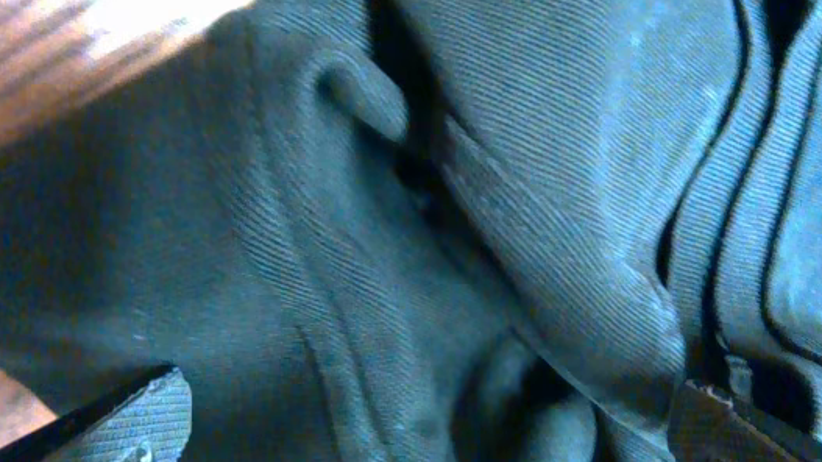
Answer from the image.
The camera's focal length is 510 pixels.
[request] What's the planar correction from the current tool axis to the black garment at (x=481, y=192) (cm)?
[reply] 0.9cm to the right; 3.9cm up
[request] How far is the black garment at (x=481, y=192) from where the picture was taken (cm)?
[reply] 8.2cm
